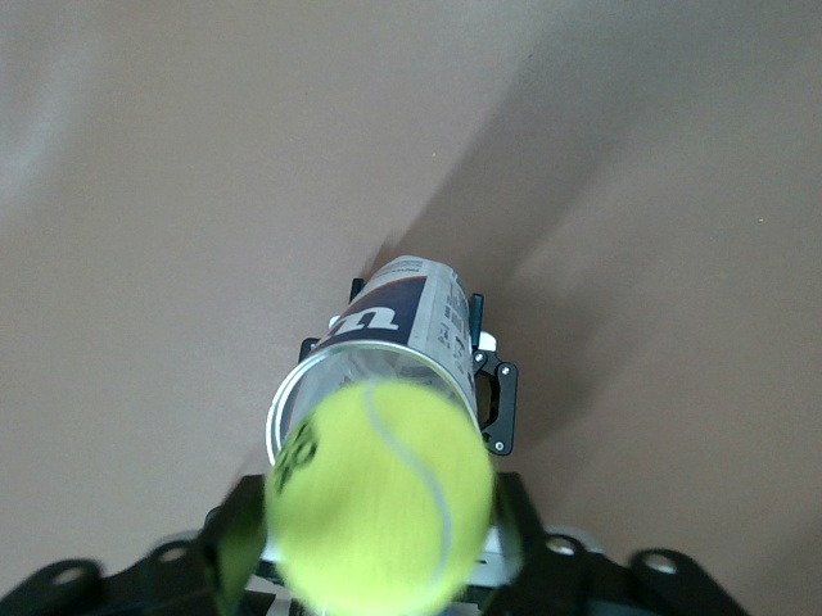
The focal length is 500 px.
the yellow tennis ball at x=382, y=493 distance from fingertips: 4 centimetres.
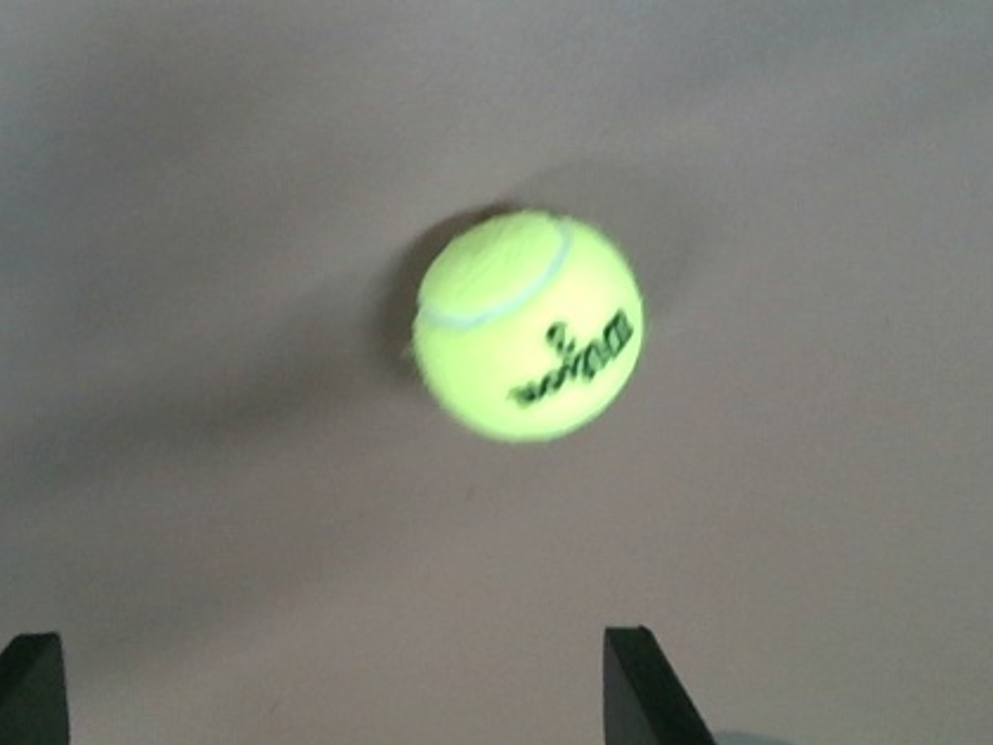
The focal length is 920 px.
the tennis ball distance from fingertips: 11 centimetres.
